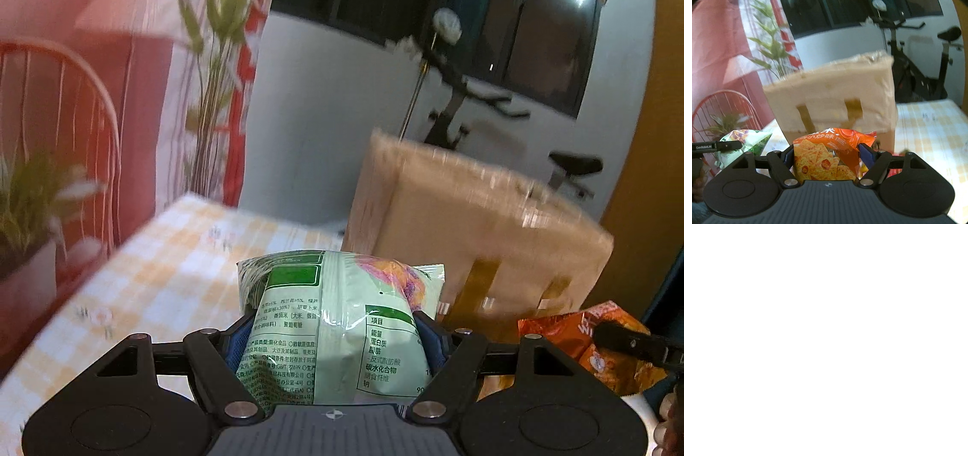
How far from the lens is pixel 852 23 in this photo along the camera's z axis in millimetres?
1293

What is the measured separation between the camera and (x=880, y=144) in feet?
0.792

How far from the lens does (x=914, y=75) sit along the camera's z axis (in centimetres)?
96.4

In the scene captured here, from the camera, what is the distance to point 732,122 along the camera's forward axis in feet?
1.677

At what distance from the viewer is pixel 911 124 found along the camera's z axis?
336 millimetres

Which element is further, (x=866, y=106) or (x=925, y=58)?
(x=925, y=58)

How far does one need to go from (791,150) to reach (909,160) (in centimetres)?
9.8

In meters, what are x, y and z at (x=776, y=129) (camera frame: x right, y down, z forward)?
(-0.243, 0.075, 0.571)

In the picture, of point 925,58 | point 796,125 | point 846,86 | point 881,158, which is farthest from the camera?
point 925,58

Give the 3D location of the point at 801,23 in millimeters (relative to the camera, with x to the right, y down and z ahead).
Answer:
(-306, -1020, 1160)

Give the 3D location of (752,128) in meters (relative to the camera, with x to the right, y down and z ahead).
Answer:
(-0.416, 0.083, 0.617)

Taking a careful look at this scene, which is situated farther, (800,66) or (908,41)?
(908,41)

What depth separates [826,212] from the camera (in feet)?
0.122

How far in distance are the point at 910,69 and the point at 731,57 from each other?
1390 millimetres

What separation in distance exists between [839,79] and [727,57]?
2.089 feet

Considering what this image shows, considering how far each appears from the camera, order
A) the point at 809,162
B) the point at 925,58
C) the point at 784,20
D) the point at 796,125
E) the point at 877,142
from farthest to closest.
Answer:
the point at 925,58
the point at 784,20
the point at 796,125
the point at 877,142
the point at 809,162

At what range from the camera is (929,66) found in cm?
96.1

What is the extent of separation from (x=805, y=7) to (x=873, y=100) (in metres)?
1.557

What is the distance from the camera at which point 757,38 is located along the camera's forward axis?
0.585m

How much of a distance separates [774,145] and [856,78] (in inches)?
16.13

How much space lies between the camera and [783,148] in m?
0.425

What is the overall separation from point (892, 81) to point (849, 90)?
0.073m

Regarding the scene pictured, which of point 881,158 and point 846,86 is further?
point 846,86
